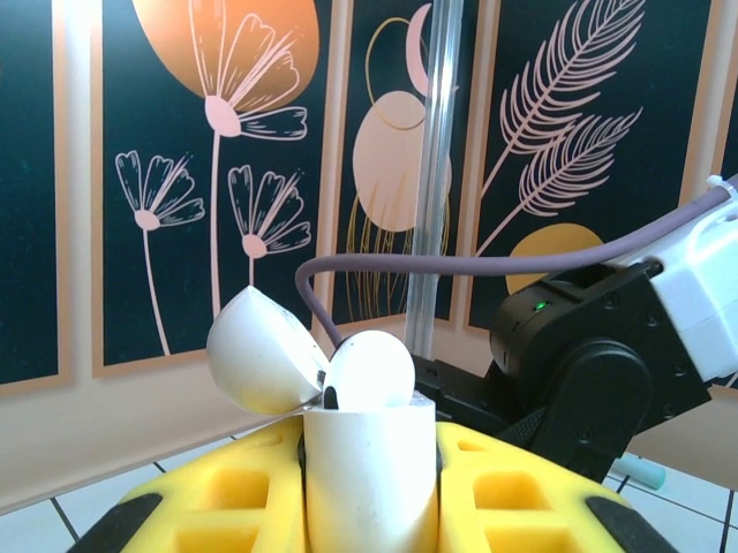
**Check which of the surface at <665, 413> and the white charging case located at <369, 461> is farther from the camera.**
Given the surface at <665, 413> and the white charging case located at <369, 461>, the farther one from the lens is the surface at <665, 413>.

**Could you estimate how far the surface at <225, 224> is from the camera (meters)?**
The surface at <225, 224> lies at roughly 0.59 m from the camera.

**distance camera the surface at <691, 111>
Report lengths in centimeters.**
The depth of the surface at <691, 111> is 62 cm.

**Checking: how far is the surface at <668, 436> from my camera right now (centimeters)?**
In camera coordinates, the surface at <668, 436> has a depth of 65 cm.

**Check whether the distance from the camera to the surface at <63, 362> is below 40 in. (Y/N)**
Y

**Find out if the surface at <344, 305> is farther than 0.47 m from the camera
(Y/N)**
Y

